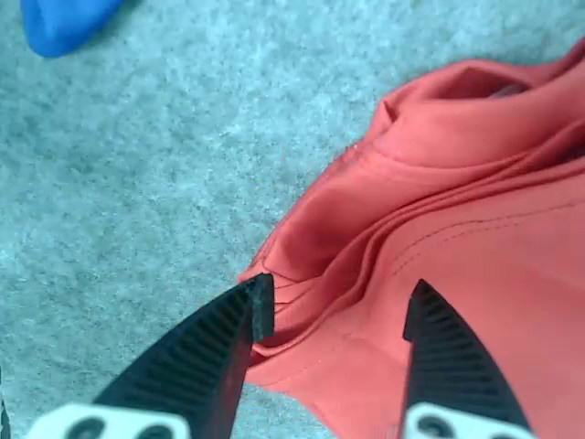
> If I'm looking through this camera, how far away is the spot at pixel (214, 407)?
Its depth is about 8.1 centimeters.
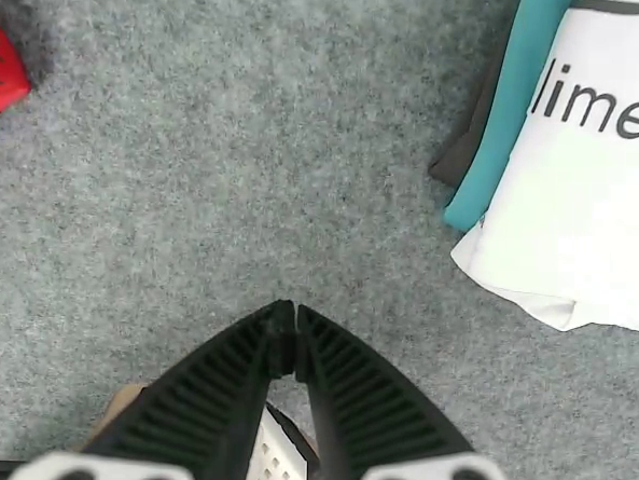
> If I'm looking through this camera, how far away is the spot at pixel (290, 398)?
Its depth is about 25.7 centimeters.
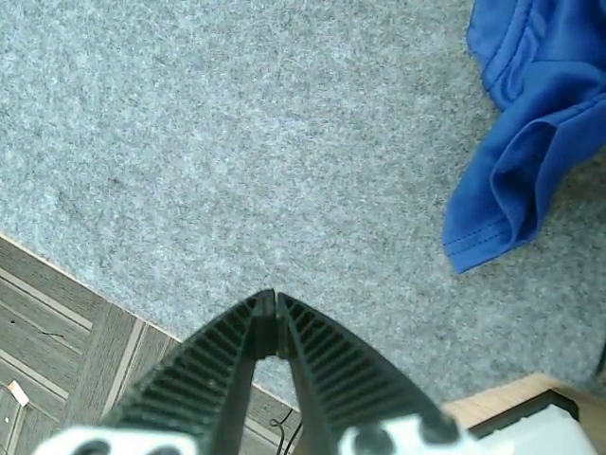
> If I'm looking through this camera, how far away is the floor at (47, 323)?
Its depth is about 110.7 centimeters.
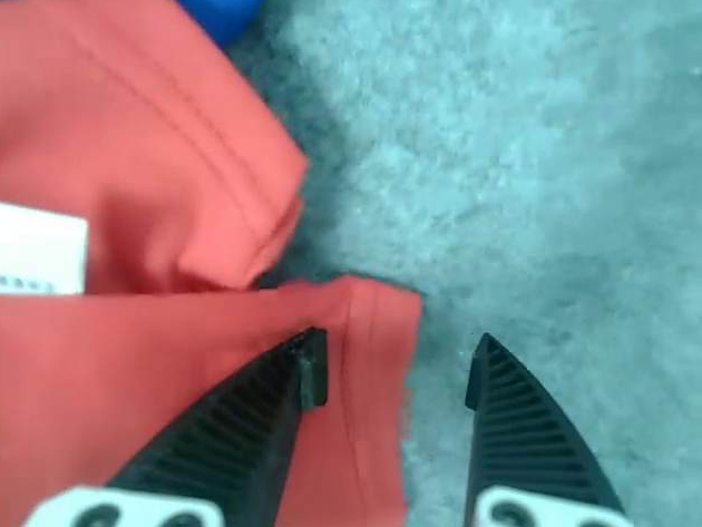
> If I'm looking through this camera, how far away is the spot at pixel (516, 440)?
Its depth is about 8.9 centimeters.
